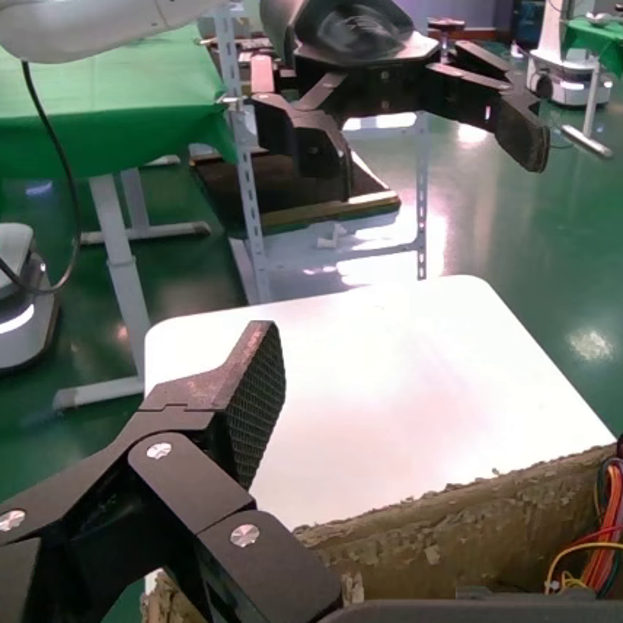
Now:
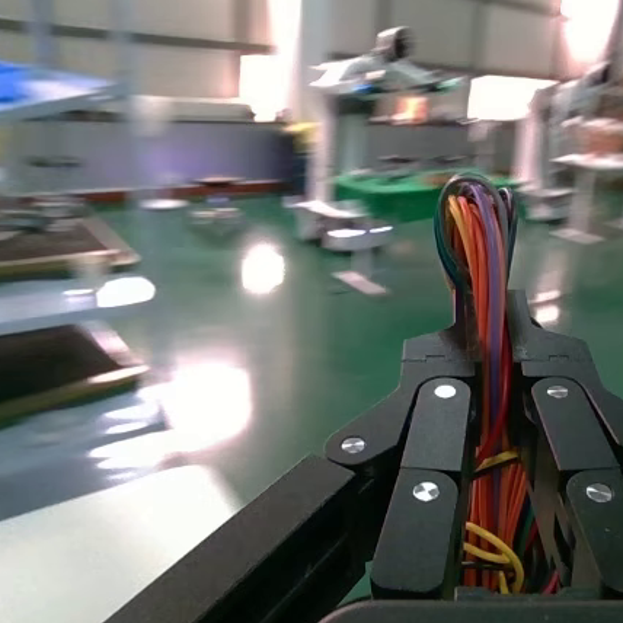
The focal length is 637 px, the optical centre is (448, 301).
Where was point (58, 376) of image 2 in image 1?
[323, 193]
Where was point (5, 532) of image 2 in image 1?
[332, 303]
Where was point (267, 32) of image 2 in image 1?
out of view
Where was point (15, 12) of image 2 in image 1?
out of view
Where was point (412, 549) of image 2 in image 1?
on the gripper
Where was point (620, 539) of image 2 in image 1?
on the gripper
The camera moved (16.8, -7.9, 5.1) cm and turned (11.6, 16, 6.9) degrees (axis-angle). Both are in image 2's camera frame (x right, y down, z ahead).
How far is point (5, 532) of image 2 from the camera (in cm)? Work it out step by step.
Match in image 1: (332, 303)
Lens distortion: too large to triangulate
Depth by eye ≈ 89.4 cm
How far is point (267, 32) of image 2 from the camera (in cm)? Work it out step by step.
Match in image 1: out of view, so can't triangulate
Depth by eye ≈ 459.1 cm
